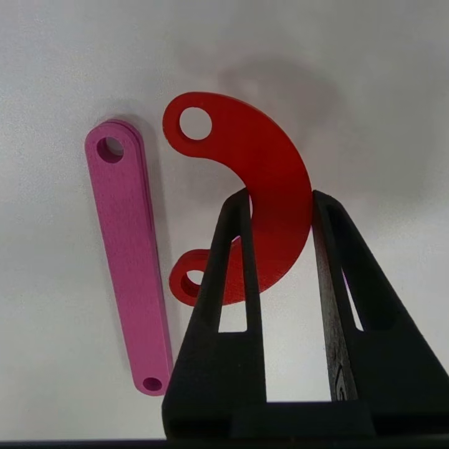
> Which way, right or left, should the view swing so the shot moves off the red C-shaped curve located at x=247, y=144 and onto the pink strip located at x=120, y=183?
left
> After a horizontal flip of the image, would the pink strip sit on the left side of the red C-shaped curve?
no
